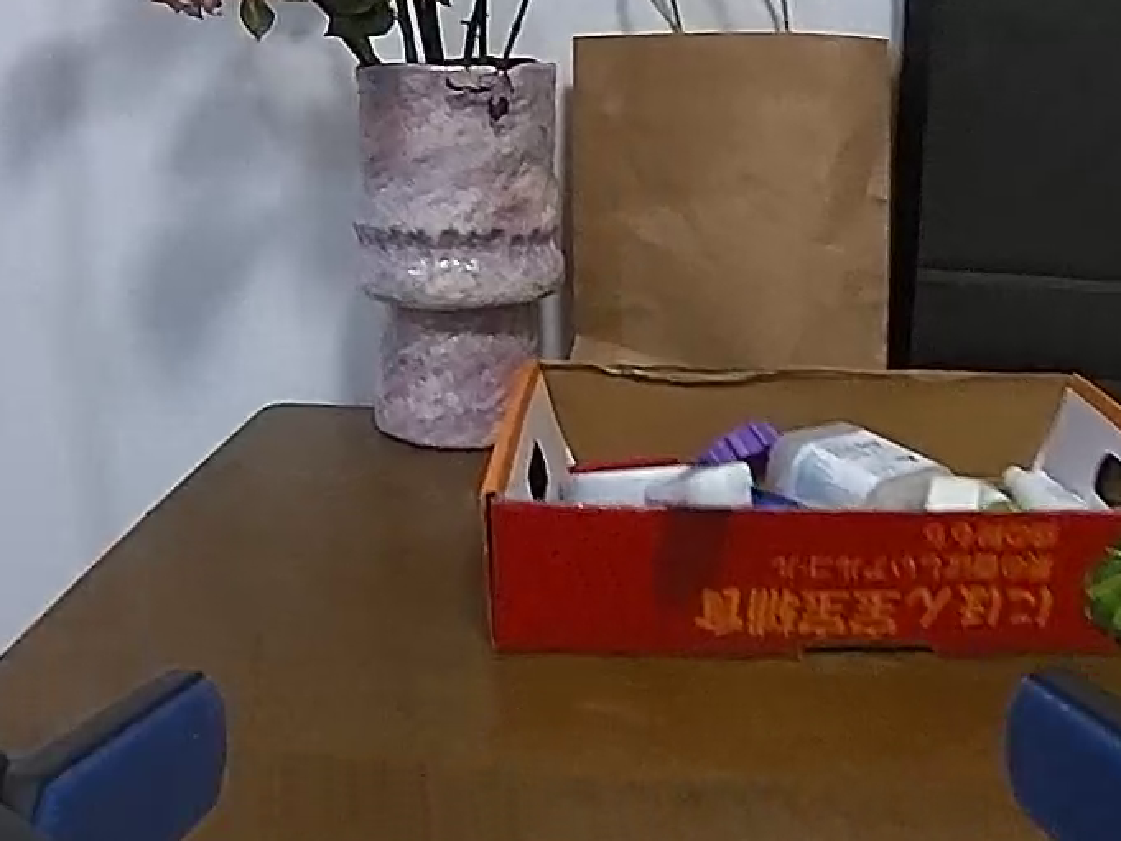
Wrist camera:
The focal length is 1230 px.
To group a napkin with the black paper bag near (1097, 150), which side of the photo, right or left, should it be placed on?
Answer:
right
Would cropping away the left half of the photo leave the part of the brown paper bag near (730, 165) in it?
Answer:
yes
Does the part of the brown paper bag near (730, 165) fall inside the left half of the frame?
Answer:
no
